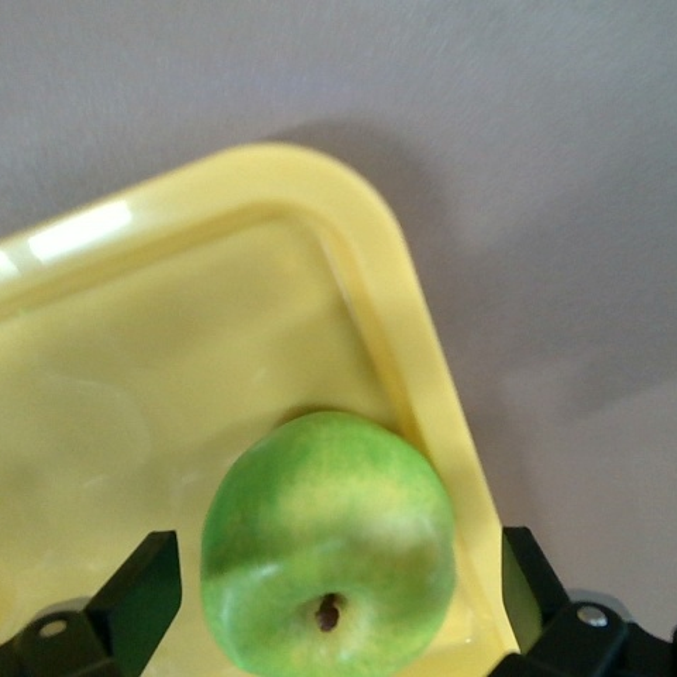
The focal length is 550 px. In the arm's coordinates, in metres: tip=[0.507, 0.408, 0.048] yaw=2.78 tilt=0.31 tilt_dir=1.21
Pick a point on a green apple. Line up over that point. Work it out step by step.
Green apple: pixel (327, 564)
Spot straight below the gripper: (341, 539)
Gap right in the picture ≈ -0.002 m
Gap up in the picture ≈ 0.010 m, ignoring height (the point only appears below the landing spot because of the viewpoint)
Picture right, in the arm's axes = (cos(yaw), sin(yaw)) = (cos(2.78), sin(2.78)) = (-0.935, 0.354)
Picture up, in the arm's axes = (-sin(yaw), cos(yaw)) = (-0.354, -0.935)
Move = gap right × picture right + gap up × picture up = -0.002 × (-0.935, 0.354) + 0.010 × (-0.354, -0.935) = (-0.002, -0.010) m
New position = tip + move = (0.507, 0.408) + (-0.002, -0.010) = (0.505, 0.398) m
Distance to move = √((-0.002)² + (-0.010)²) = 0.010 m
Lined up before the move (within 0.02 m)? 0.010 < 0.02, so yes
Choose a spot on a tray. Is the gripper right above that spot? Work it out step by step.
Tray: pixel (112, 349)
Spot straight below the gripper: (341, 539)
Gap right in the picture ≈ -0.071 m
Gap up in the picture ≈ 0.050 m
Picture right, in the arm's axes = (cos(yaw), sin(yaw)) = (cos(2.78), sin(2.78)) = (-0.935, 0.354)
Picture up, in the arm's axes = (-sin(yaw), cos(yaw)) = (-0.354, -0.935)
Move = gap right × picture right + gap up × picture up = -0.071 × (-0.935, 0.354) + 0.050 × (-0.354, -0.935) = (0.049, -0.072) m
New position = tip + move = (0.507, 0.408) + (0.049, -0.072) = (0.556, 0.336) m
Distance to move = √(0.049² + (-0.072)²) = 0.087 m
Lined up (within 0.02 m)? 0.087 ≥ 0.02, so no
